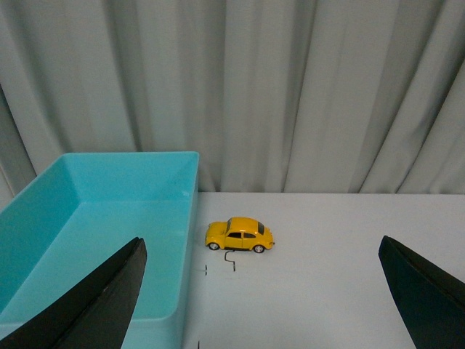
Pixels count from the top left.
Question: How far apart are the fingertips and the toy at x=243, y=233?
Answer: 0.339m

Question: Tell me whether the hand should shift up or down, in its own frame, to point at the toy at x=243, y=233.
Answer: down

